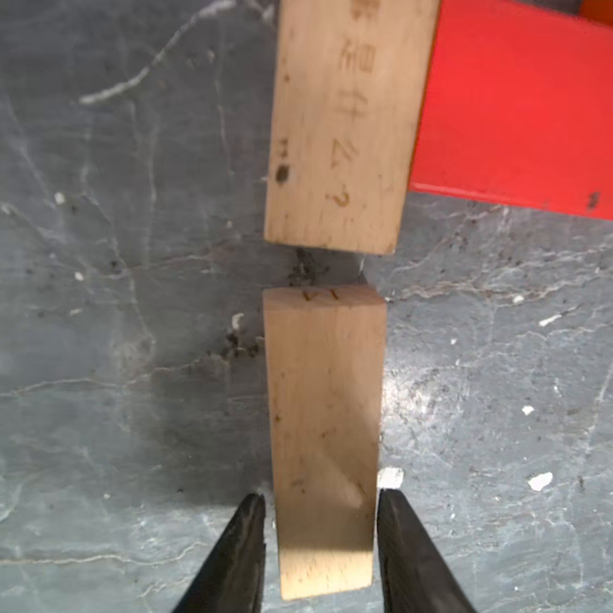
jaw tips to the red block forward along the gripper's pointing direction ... 12 millimeters
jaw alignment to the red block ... 45 millimeters to the right / 88 millimeters up
